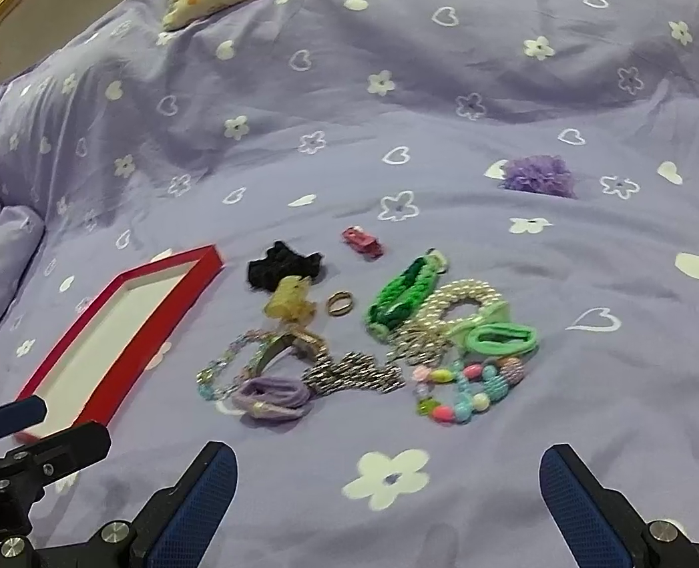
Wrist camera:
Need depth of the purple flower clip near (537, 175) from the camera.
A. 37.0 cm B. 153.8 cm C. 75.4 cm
A.
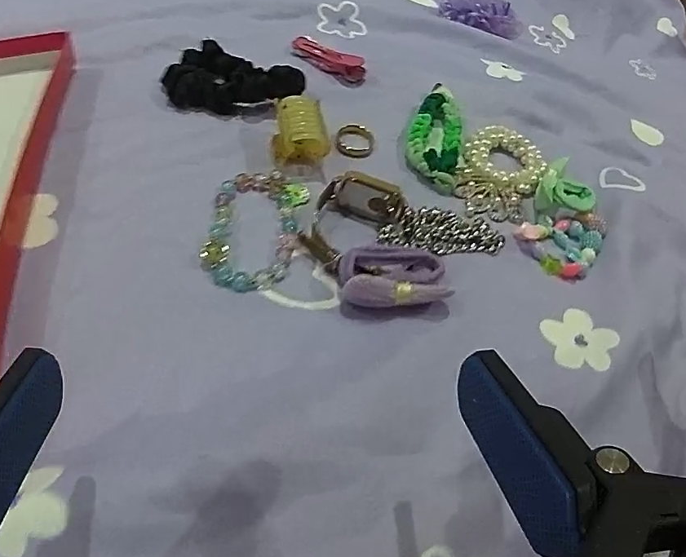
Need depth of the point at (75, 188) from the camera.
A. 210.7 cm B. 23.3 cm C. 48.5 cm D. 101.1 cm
B.
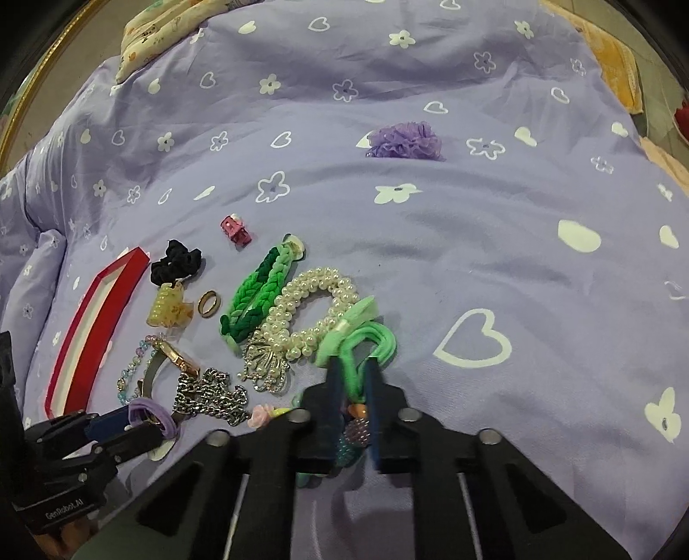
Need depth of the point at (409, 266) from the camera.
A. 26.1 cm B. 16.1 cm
B.
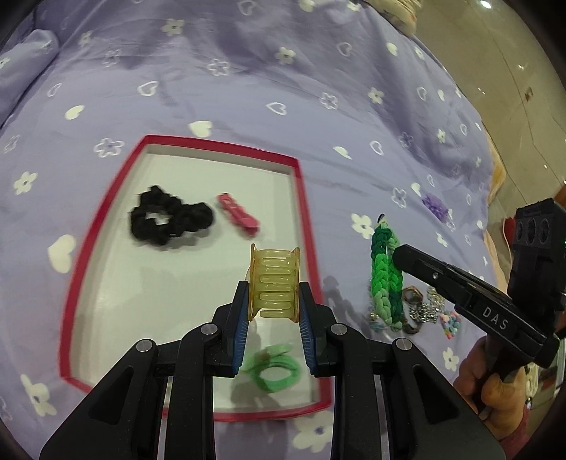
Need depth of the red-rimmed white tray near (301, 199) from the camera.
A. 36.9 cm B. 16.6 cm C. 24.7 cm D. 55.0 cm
C.
